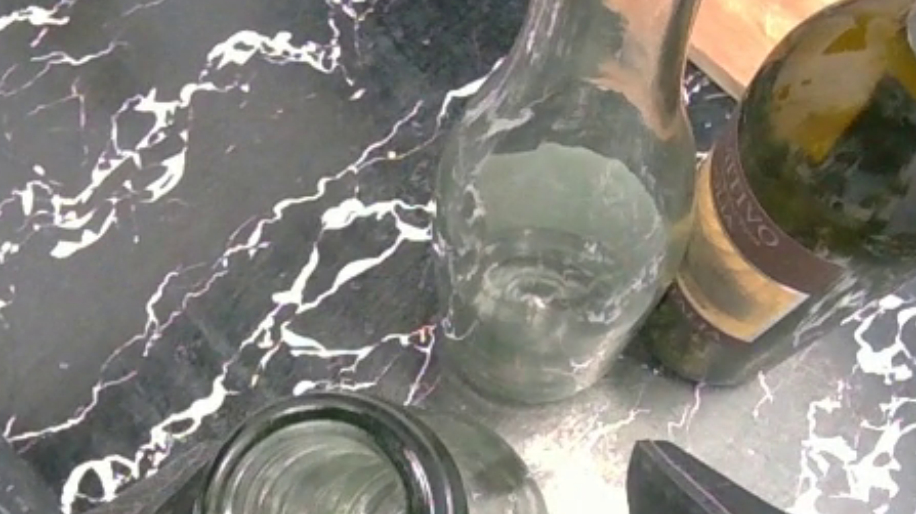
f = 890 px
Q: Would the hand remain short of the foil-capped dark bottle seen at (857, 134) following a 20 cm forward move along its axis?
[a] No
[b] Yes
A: a
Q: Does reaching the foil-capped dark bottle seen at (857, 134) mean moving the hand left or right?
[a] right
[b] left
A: a
